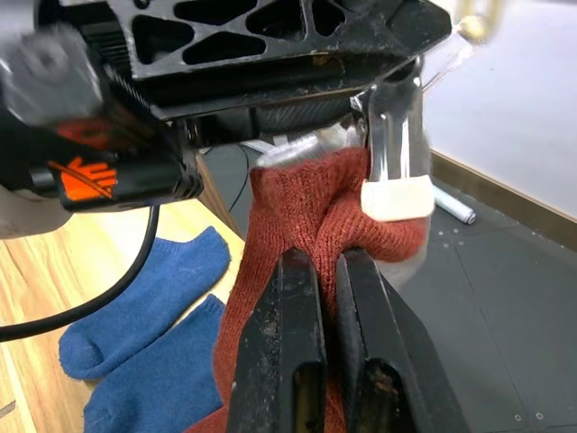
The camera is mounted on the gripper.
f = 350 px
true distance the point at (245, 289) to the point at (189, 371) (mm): 218
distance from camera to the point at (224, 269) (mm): 354
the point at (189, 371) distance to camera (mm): 295
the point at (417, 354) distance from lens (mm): 62
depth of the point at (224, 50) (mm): 78
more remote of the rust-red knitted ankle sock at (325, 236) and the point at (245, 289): point at (245, 289)
